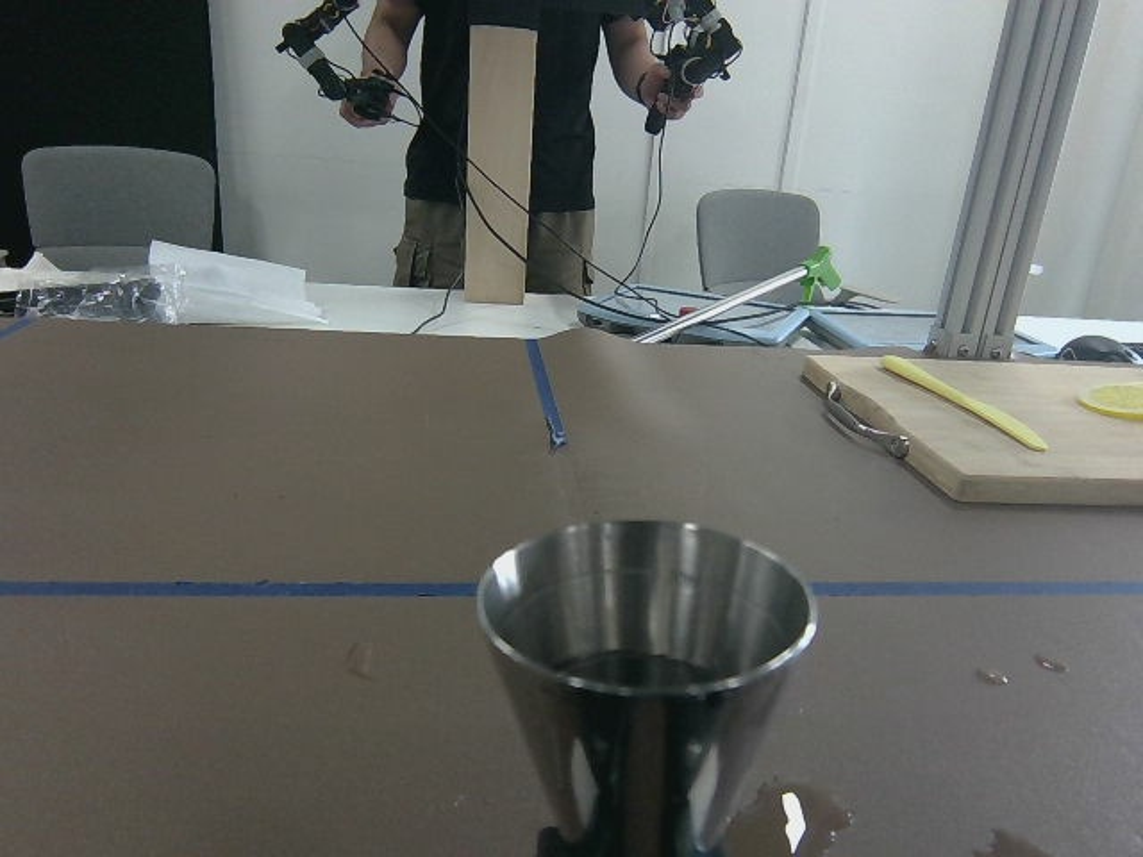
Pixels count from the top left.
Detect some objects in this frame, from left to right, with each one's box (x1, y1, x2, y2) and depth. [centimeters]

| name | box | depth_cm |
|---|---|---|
| clear plastic bag | [16, 266, 186, 323] | 93.7 |
| gray chair | [21, 146, 216, 270] | 206.9 |
| white paper sheet | [148, 241, 325, 325] | 105.5 |
| gray chair | [697, 189, 820, 304] | 226.3 |
| green clamp | [800, 246, 841, 304] | 133.6 |
| wooden cutting board | [804, 355, 1143, 505] | 48.7 |
| yellow knife | [882, 355, 1048, 452] | 62.2 |

